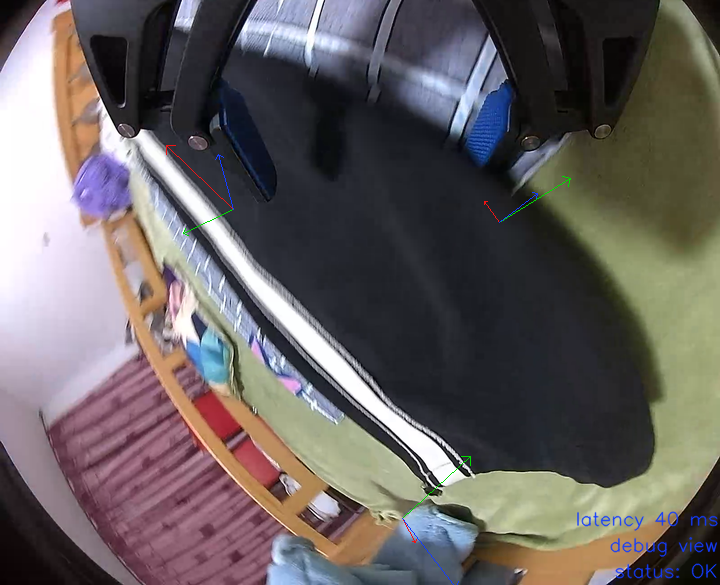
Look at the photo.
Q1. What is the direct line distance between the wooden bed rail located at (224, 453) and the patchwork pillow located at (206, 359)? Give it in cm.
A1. 38.4 cm.

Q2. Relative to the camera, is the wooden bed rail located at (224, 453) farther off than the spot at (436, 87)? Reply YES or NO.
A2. YES.

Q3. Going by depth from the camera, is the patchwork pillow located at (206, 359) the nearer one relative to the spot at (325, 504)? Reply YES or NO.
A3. YES.

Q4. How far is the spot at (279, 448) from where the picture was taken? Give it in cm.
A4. 75.6 cm.

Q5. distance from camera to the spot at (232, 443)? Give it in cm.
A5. 161.1 cm.

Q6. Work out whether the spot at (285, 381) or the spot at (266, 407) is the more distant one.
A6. The spot at (266, 407).

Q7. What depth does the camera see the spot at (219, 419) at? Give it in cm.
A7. 163.6 cm.

